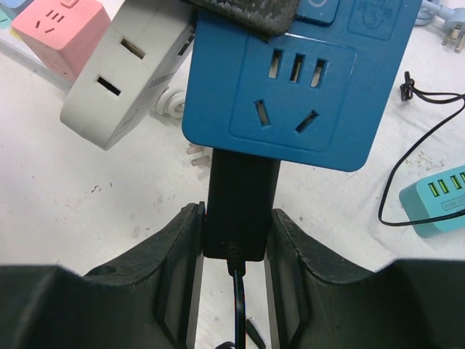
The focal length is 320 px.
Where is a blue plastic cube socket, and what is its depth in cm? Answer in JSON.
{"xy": [288, 94], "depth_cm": 9.1}
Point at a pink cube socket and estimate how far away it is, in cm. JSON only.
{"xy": [59, 25], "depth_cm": 26.2}
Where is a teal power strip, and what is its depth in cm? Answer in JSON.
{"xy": [451, 189], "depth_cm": 27.0}
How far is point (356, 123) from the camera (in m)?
0.094
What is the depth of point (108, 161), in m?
0.317
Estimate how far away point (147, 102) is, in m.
0.106
